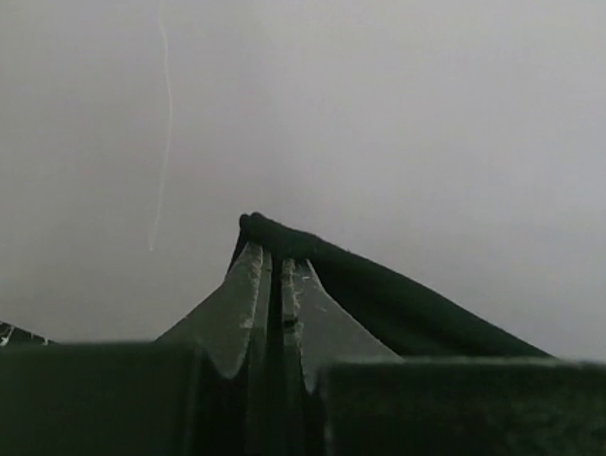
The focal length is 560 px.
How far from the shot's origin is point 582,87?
48.4 centimetres

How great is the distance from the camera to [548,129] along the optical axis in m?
0.509

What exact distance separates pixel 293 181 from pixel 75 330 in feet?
1.258

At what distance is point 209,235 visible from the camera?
0.616 m

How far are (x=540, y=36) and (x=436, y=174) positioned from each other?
154 mm

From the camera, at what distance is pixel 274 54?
0.491 m

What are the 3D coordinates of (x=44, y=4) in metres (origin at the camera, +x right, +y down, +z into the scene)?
(-0.237, -0.204, 0.485)

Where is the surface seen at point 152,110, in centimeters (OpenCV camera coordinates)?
(-14.8, -11.6, 53.4)

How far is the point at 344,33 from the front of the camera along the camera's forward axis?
1.558 ft

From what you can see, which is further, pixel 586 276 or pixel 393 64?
pixel 586 276

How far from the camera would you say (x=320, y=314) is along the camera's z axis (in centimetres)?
9.7

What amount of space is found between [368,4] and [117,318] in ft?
1.618

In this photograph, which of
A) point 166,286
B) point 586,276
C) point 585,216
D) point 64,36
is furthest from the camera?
point 166,286

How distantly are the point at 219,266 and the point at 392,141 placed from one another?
0.814 feet

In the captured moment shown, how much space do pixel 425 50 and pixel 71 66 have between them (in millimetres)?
332

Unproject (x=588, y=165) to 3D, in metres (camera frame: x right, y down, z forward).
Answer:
(0.270, -0.059, 0.526)

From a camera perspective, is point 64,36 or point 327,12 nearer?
point 327,12

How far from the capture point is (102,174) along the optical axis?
584 mm

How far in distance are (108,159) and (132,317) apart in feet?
0.751

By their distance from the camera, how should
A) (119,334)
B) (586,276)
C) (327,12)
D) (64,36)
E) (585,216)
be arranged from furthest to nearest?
(119,334) → (586,276) → (585,216) → (64,36) → (327,12)

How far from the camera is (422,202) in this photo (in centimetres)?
56.4

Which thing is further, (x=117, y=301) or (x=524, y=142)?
(x=117, y=301)

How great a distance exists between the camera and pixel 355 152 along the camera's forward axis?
54.0 centimetres
